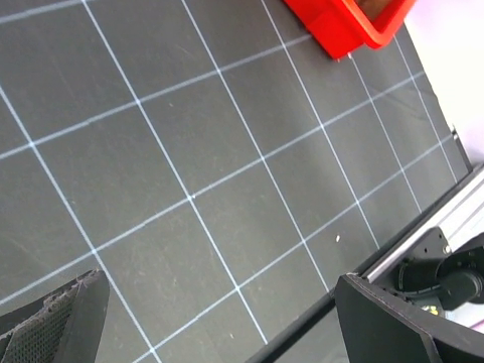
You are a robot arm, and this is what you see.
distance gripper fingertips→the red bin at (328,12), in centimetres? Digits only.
43.1
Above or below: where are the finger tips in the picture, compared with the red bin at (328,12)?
below
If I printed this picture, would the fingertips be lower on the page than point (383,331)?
no
